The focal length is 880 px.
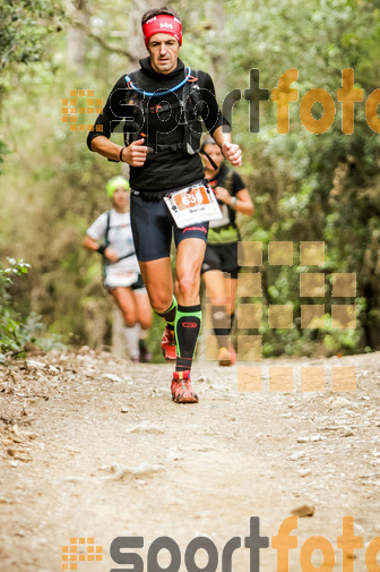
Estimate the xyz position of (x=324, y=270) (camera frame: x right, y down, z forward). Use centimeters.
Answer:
(302, -36, 1993)

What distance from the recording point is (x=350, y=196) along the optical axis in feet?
57.3

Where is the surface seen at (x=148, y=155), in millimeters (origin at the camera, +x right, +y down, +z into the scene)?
(-297, -936, 6293)

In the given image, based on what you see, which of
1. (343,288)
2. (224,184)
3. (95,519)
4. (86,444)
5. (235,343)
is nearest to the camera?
(95,519)

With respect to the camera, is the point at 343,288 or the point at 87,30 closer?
the point at 87,30

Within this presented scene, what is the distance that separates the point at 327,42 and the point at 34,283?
31.0 ft

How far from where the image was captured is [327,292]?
65.2 feet

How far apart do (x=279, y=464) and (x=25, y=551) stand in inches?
78.8

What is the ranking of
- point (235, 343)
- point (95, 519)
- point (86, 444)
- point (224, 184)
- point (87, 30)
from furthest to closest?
point (235, 343) → point (87, 30) → point (224, 184) → point (86, 444) → point (95, 519)

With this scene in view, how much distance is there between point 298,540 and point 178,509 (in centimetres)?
60

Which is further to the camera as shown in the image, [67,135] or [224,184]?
[67,135]

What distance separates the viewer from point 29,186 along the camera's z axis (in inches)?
860

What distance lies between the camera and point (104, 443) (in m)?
5.24

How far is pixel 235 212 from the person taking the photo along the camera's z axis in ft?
31.7

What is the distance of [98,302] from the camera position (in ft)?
72.3

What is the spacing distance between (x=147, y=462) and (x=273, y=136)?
48.5 feet

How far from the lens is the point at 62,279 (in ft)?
73.4

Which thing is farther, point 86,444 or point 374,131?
point 374,131

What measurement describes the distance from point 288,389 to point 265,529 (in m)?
3.81

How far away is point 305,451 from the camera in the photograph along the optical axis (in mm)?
5399

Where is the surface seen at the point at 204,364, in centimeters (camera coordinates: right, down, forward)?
(16, 89, 1007)

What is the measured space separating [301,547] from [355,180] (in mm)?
14461

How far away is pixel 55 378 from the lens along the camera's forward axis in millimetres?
7354
